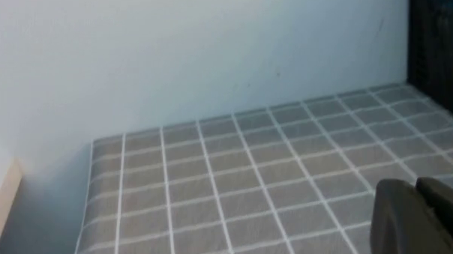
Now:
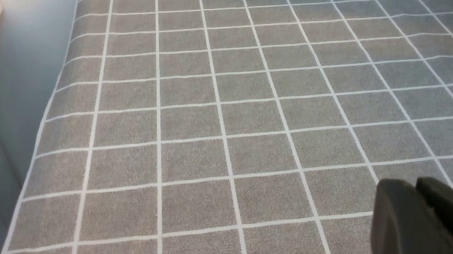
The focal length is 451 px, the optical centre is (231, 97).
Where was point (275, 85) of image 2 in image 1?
[283, 225]
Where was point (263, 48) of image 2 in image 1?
[267, 188]
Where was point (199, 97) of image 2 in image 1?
[212, 248]
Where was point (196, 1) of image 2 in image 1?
[200, 148]
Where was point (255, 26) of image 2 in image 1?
[257, 166]
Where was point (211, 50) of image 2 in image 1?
[219, 196]
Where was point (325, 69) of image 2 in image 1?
[328, 203]
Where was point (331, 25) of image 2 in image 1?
[328, 156]
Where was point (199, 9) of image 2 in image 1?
[203, 156]
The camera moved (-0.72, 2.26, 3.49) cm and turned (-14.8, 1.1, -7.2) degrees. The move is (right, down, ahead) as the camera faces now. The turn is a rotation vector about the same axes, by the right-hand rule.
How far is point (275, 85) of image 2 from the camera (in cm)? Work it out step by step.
In image 1: (283, 225)
Lens distortion: small
Without the rotation = (283, 225) rotated by (14.8, -1.1, 7.2) degrees = (264, 110)
Disparity in y = 110 - 85 = 25 px
Pixels from centre = 110 - 97 = 13 px
Depth = (focal length * move down - pixels from centre * move ahead) / disparity = (451 * 2.26 - 13 * 3.49) / 25 = (1019.26 - 45.37) / 25 = 973.89 / 25 = 39.0 cm
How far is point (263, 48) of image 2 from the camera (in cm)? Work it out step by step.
In image 1: (267, 188)
Lens distortion: small
Without the rotation = (267, 188) rotated by (14.8, -1.1, 7.2) degrees = (253, 74)
Disparity in y = 74 - 48 = 26 px
Pixels from centre = 74 - 97 = -23 px
Depth = (focal length * move down - pixels from centre * move ahead) / disparity = (451 * 2.26 - (-23) * 3.49) / 26 = (1019.26 - (-80.27)) / 26 = 1099.53 / 26 = 42.3 cm
